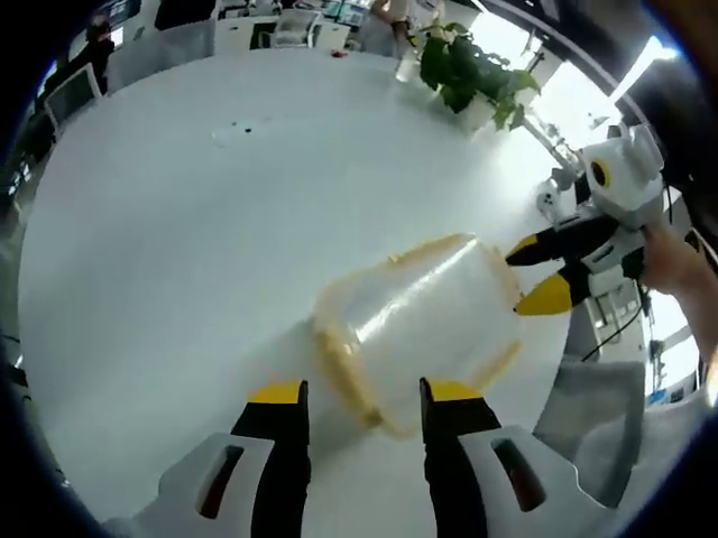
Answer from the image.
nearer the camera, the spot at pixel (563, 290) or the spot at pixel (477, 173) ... spot at pixel (563, 290)
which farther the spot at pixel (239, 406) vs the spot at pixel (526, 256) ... spot at pixel (526, 256)
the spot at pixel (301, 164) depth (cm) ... 27.5
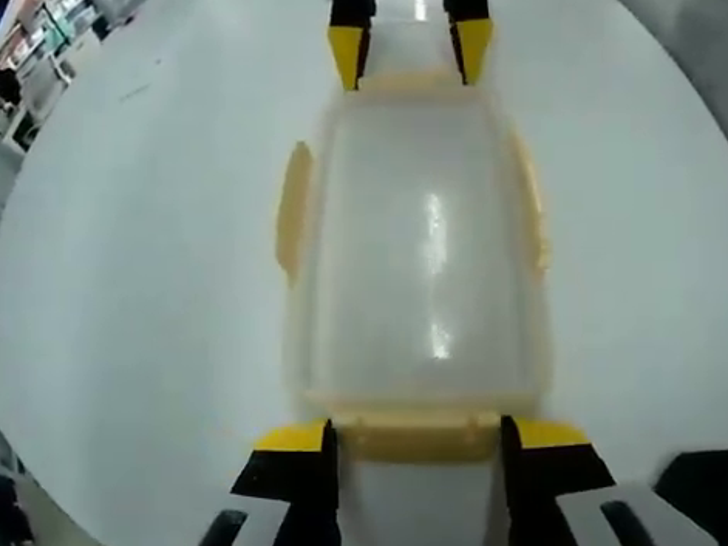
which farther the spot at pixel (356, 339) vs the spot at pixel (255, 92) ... spot at pixel (255, 92)
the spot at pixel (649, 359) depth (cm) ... 10.7
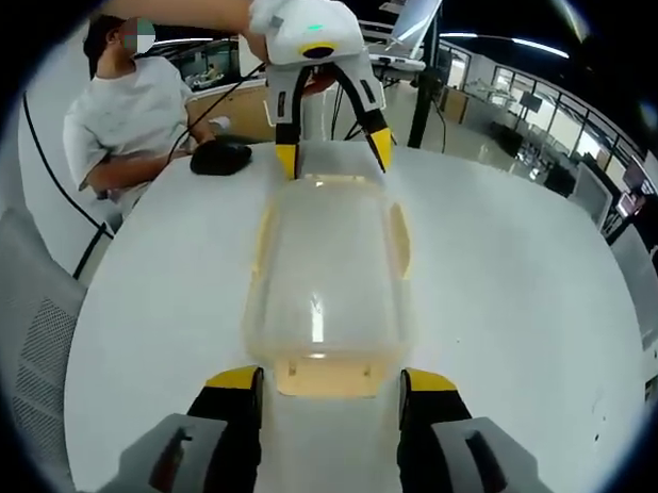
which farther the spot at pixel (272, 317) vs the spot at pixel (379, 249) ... spot at pixel (379, 249)
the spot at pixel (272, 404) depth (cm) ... 10.2
